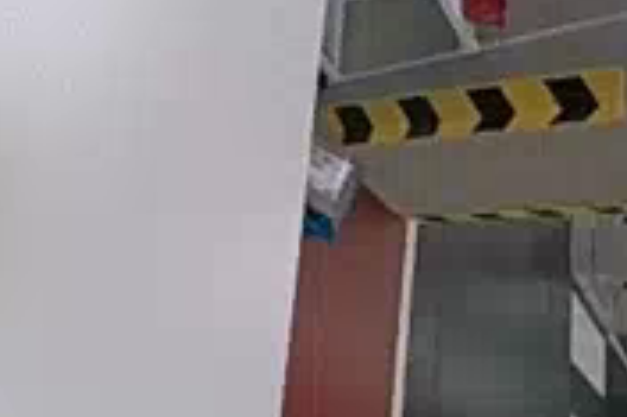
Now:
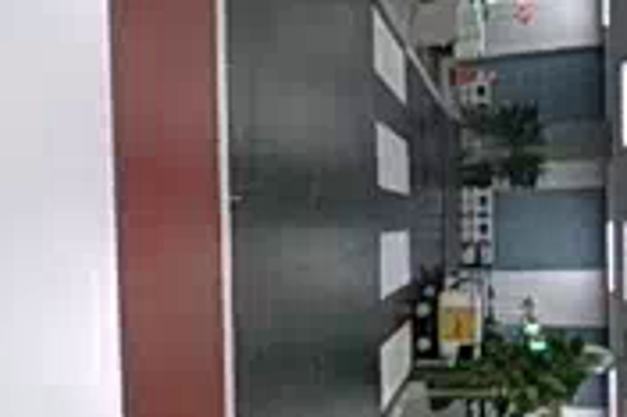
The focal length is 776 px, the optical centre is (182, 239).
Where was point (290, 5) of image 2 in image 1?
[482, 289]
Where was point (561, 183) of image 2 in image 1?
out of view
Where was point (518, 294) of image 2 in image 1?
out of view
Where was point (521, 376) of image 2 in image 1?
out of view
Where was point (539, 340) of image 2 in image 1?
out of view
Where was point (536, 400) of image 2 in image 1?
out of view
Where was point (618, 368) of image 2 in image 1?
out of view
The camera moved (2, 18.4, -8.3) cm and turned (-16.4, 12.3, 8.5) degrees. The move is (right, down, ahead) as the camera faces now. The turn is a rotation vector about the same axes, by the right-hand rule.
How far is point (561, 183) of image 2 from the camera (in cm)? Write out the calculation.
Match in image 1: out of view, so can't triangulate
Depth ≈ 1386.9 cm
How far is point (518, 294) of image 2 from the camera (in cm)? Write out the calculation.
Match in image 1: out of view, so can't triangulate
Depth ≈ 1417.5 cm
